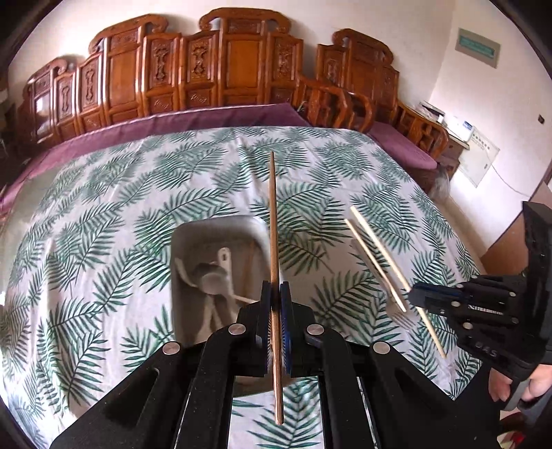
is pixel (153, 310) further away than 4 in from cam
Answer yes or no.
yes

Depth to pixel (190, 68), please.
Maybe 32.5 in.

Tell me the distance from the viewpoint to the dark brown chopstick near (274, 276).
Estimated at 5.1 in.

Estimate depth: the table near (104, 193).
Close to 13.5 in.

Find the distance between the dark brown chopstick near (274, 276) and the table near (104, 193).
~17.4 in

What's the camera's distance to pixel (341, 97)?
That's 26.7 in.

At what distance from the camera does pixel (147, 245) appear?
About 11.3 in.

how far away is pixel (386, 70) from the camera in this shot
It's about 40.7 in away.

